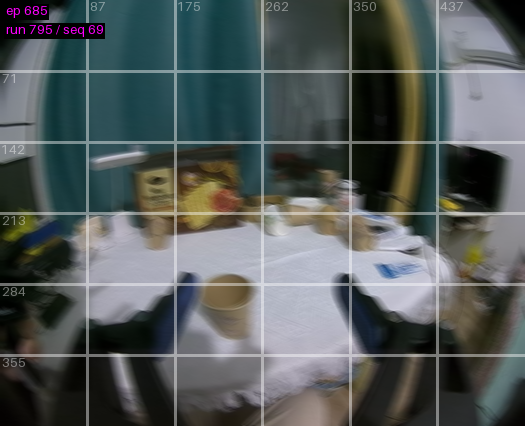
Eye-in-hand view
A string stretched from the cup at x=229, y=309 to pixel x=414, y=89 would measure 1.19 meters.
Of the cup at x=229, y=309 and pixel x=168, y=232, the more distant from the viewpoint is pixel x=168, y=232.
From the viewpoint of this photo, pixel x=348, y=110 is 1.16 meters away.
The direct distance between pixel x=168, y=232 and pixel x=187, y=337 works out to 0.39 meters.
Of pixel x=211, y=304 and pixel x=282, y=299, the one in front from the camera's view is pixel x=211, y=304.
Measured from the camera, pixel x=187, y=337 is 0.26 meters away.
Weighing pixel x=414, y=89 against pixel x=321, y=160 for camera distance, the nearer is pixel x=414, y=89.
